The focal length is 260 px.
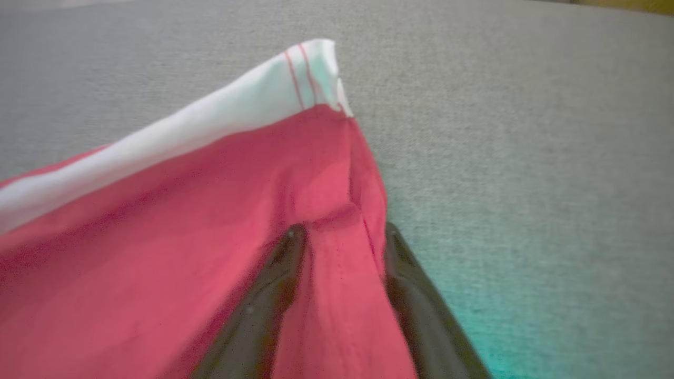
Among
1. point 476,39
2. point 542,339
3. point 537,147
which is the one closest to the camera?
point 542,339

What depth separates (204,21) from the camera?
0.14 metres

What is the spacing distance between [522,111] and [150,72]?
0.583ft

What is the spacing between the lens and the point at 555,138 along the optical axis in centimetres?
10.3

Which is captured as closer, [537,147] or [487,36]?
[537,147]

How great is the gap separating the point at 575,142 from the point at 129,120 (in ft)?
0.64

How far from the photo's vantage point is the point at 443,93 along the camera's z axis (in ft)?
0.37

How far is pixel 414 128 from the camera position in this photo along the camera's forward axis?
0.350 ft

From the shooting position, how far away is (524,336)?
0.08 meters

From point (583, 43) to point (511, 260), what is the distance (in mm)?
127

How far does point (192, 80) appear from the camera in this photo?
12.5 cm

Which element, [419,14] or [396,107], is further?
[419,14]

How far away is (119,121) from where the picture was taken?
11.8cm

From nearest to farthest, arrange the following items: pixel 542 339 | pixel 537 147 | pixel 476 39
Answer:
pixel 542 339, pixel 537 147, pixel 476 39

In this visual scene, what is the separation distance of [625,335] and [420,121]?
0.335 feet

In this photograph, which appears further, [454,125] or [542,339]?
[454,125]

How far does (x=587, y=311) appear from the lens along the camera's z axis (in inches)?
3.17

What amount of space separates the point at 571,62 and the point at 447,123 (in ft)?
0.25

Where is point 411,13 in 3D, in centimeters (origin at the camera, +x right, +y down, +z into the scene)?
(4.0, -10.6, 13.7)

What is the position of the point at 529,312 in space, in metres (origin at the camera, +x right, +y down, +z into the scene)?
(0.061, 0.032, 0.081)

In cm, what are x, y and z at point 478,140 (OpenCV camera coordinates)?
(5.6, -2.8, 10.3)

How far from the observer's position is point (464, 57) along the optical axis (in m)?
0.12
